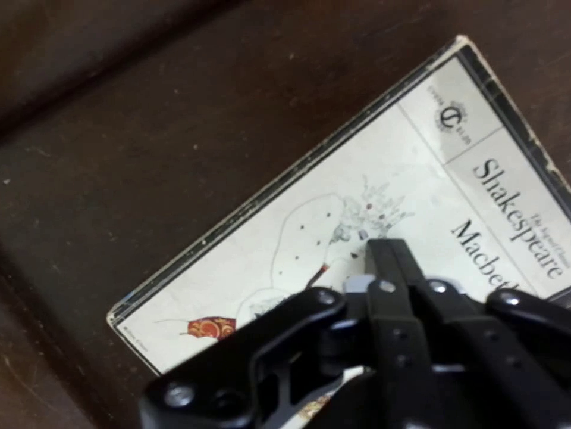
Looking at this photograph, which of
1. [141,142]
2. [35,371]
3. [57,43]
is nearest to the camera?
[57,43]

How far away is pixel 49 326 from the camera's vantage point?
21.0 centimetres

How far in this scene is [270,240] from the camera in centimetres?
18.3

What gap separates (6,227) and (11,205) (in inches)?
0.41

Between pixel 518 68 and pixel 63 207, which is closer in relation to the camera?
pixel 518 68

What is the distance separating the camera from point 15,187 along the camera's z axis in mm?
192

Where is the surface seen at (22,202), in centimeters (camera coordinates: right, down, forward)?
(-11.3, -0.5, 19.4)

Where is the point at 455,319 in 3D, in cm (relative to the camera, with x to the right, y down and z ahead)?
(4.1, 2.5, 10.3)

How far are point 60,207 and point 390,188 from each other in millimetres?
140

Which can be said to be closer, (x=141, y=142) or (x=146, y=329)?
(x=141, y=142)

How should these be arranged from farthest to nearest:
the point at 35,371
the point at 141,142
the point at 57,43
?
the point at 35,371 → the point at 141,142 → the point at 57,43

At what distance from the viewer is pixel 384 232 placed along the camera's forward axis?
177 mm

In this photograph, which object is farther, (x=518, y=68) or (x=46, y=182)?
(x=46, y=182)

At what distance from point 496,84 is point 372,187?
59mm

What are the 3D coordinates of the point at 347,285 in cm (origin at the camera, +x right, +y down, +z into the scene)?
(2.0, 2.3, 14.0)

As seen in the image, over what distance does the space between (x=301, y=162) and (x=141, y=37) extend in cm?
7.5

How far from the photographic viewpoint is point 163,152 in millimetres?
182

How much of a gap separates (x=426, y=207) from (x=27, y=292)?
18.2cm

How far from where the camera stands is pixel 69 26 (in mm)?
151

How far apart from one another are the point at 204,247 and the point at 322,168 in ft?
0.20

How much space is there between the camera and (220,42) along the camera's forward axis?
0.553ft

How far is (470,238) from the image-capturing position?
0.572ft

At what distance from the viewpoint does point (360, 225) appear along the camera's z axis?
0.18 m
